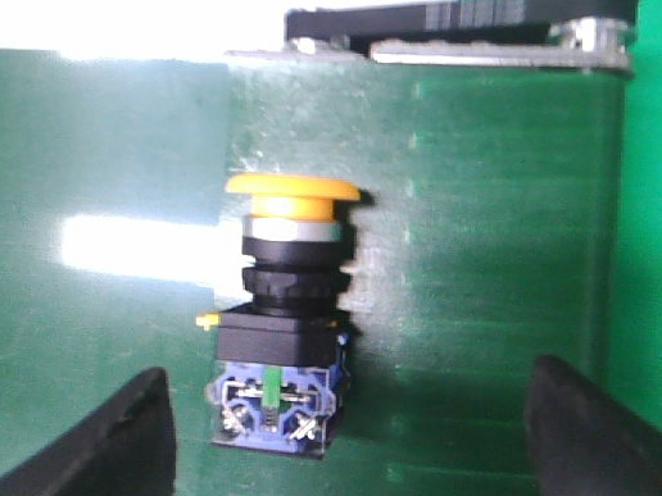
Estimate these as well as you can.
how far away is the button at (x=282, y=318) from the camera in this shot
Report lengths in millimeters.
Answer:
178 millimeters
What is the true 3D distance from the spot at pixel (x=553, y=36) to the spot at pixel (x=323, y=19) in millimeters?
Answer:
79 millimeters
Distance from the spot at pixel (x=289, y=405) to the spot at pixel (x=75, y=405) in millimeters?
Answer:
85 millimeters
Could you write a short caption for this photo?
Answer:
A push-button switch lying on its side on a glossy green surface.
What's the as-the-crow-flies distance from the green belt at (x=479, y=278) to the button at (x=282, y=318) in millimeters?
Answer:
64 millimeters
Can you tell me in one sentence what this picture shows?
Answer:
A push-button switch with an orange cap, a black collar and a blue and silver contact block lies on a shiny green surface, with dark blurry shapes in the bottom corners and a black and metal part along the top.
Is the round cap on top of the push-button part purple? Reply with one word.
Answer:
Orange
